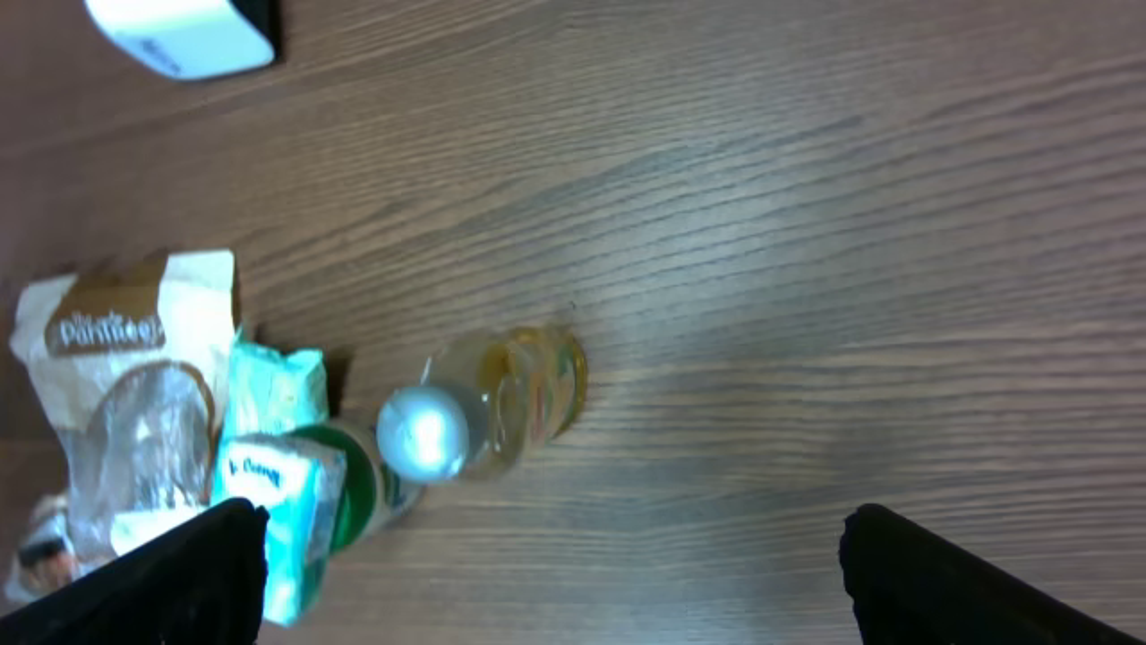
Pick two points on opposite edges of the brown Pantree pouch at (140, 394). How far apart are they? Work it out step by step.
Real span ≈ 15.8 cm
Endpoints: (117, 275), (163, 510)
Span in pixels = √((163 − 117)² + (510 − 275)²) = 239 px
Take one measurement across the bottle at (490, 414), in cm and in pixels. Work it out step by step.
Real span ≈ 5.1 cm
Endpoints: (444, 348), (519, 456)
Span in pixels = √((519 − 444)² + (456 − 348)²) = 131 px
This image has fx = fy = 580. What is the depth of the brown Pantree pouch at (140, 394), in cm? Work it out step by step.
Distance = focal length × real span ÷ span in pixels = 580 × 15.8 ÷ 239 = 38.3 cm
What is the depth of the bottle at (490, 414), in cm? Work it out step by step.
Distance = focal length × real span ÷ span in pixels = 580 × 5.1 ÷ 131 = 22.6 cm
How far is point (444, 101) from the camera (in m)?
0.355
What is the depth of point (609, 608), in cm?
33.1
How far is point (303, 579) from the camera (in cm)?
25.6
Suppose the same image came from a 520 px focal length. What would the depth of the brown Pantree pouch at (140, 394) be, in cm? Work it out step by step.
Distance = focal length × real span ÷ span in pixels = 520 × 15.8 ÷ 239 = 34.4 cm
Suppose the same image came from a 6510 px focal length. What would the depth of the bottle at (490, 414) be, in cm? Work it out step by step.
Distance = focal length × real span ÷ span in pixels = 6510 × 5.1 ÷ 131 = 253.4 cm
